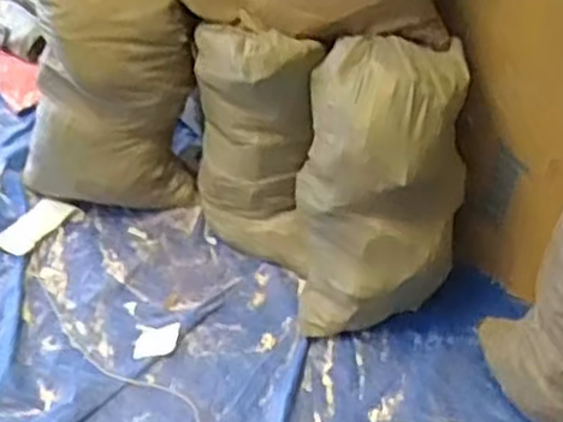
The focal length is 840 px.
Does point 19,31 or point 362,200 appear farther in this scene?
point 19,31

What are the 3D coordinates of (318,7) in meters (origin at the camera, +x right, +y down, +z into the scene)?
(0.075, -0.410, 1.705)

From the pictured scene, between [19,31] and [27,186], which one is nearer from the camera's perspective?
[27,186]

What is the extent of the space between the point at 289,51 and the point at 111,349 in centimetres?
74.4

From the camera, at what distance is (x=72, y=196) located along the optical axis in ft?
6.912

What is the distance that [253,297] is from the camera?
1895 mm

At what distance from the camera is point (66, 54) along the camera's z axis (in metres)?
1.908

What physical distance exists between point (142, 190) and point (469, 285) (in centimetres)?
83.0

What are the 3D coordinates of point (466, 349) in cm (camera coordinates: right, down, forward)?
(39.6, 29.7, 176.5)

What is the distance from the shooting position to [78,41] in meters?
1.887

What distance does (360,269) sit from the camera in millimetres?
1698

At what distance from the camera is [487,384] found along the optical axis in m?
1.715

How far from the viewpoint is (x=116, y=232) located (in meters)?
2.067

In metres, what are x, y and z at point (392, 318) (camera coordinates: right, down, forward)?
(0.239, 0.230, 1.780)

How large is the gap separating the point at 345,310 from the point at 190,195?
57.0cm

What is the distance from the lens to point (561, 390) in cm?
147.3

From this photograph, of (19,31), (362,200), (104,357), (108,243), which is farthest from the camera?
(19,31)

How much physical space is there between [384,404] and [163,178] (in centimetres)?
78.5

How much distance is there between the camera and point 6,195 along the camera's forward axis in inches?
85.95

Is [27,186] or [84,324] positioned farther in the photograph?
[27,186]

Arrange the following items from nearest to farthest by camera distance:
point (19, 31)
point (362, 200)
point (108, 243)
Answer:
point (362, 200) → point (108, 243) → point (19, 31)

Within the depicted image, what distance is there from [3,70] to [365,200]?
140.1 centimetres

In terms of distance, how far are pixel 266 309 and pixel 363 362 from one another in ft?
0.892
